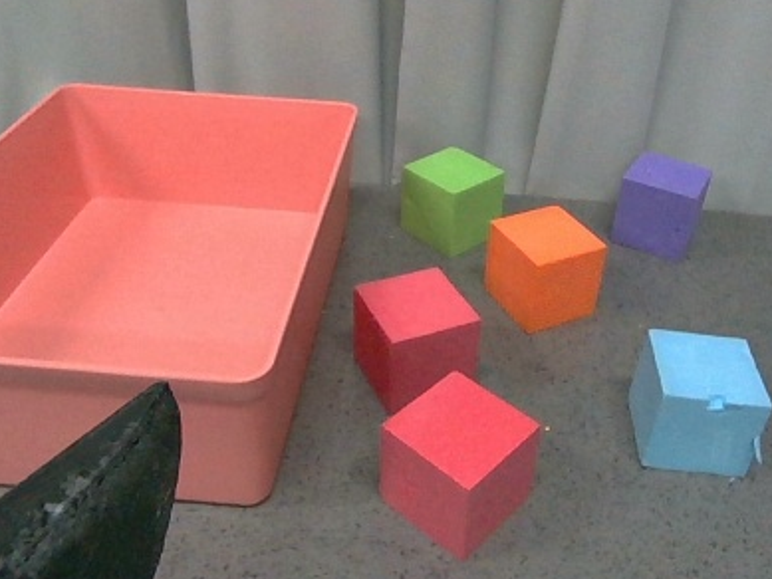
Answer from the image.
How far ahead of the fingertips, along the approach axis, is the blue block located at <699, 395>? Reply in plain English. Around 0.260 m to go.
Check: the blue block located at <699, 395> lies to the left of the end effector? no
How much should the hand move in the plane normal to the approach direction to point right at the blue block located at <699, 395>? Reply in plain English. Move the gripper 0.136 m to the right and 0.208 m down.
